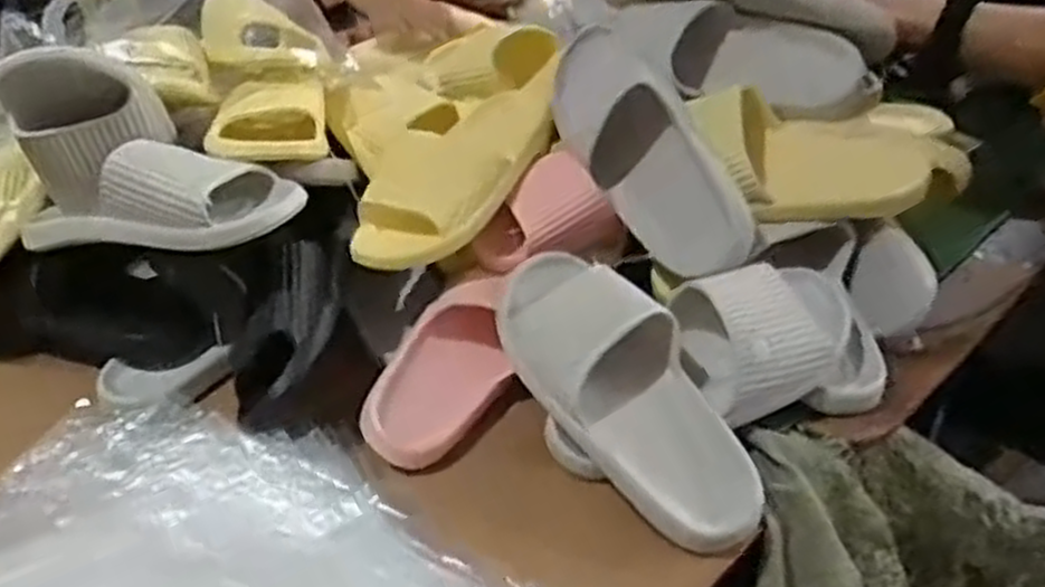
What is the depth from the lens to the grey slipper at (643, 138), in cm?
73.5
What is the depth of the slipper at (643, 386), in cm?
63.3
